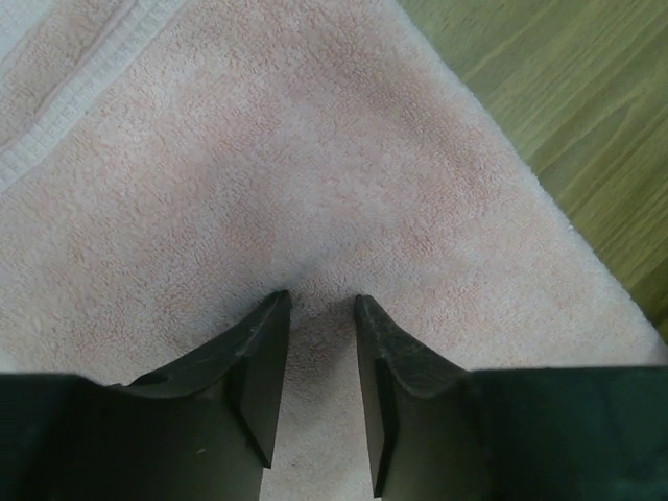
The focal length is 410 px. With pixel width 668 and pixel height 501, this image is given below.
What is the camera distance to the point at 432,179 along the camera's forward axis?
5.45 inches

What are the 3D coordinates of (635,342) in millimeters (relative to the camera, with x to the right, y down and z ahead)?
(128, 37, 173)

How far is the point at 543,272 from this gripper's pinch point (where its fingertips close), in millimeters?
87

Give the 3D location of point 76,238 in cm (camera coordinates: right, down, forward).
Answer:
(-8.1, -0.6, 12.7)

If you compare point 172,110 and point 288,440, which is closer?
point 172,110

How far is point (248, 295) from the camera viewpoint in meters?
0.14

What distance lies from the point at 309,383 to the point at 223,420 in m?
0.08

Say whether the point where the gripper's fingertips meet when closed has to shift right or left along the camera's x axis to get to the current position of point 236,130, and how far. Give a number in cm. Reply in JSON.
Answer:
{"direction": "left", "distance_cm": 2.6}

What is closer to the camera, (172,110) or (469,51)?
(172,110)

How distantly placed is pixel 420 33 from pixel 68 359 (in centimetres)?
15.9

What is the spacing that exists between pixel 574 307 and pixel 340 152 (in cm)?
11.4

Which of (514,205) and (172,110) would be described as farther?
(514,205)

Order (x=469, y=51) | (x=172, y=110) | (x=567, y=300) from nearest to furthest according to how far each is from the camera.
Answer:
(x=172, y=110) < (x=469, y=51) < (x=567, y=300)

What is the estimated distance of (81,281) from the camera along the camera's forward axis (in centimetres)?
13.0

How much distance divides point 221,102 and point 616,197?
15.8 centimetres

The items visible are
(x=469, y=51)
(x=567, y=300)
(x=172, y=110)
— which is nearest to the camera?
(x=172, y=110)

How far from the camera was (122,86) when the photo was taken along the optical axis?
117 millimetres

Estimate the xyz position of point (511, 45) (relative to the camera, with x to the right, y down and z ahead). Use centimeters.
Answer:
(6.3, -7.6, 14.5)

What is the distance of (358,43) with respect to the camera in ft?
0.42

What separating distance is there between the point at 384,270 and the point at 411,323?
24mm

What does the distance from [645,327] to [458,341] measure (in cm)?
8.9

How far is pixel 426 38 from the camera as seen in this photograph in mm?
139

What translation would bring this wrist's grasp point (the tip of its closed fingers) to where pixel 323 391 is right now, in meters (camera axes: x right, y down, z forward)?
(0.001, 0.034, 0.000)

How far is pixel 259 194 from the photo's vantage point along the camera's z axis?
0.437ft

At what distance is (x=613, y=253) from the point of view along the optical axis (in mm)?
172

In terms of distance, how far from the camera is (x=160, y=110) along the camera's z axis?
0.398 feet

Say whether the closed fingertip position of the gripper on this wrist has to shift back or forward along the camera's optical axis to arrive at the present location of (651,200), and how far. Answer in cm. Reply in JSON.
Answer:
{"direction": "forward", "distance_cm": 2.0}
